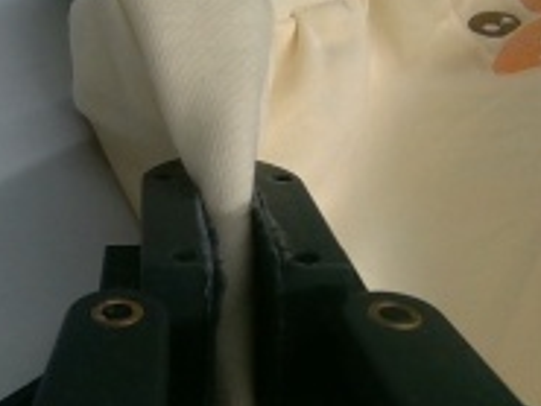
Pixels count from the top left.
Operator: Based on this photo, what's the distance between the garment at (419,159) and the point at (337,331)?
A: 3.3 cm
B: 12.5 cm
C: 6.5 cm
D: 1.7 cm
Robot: B
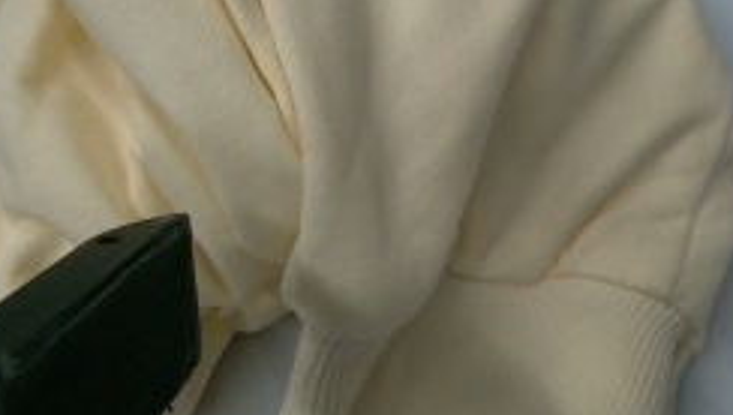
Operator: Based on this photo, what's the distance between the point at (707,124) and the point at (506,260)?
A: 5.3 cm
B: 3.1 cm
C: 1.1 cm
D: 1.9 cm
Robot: A
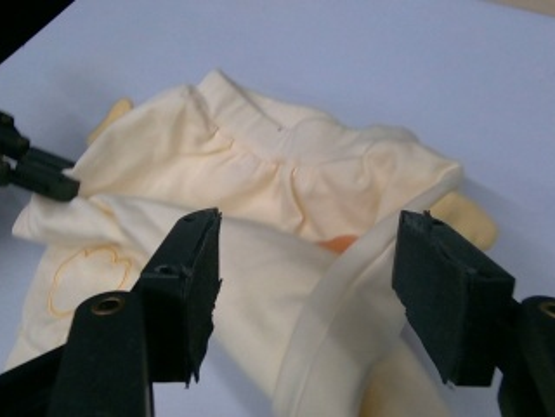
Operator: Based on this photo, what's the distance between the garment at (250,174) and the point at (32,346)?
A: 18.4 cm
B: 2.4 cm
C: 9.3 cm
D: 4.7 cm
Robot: A
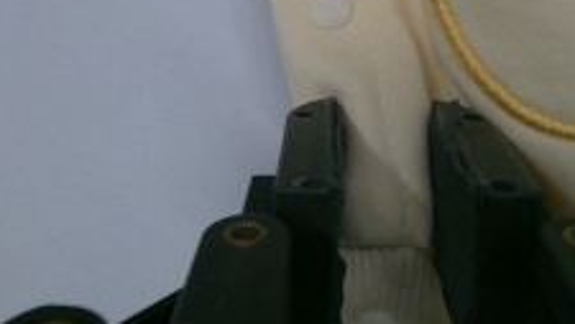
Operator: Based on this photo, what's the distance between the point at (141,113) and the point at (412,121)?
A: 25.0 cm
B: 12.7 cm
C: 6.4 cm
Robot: C
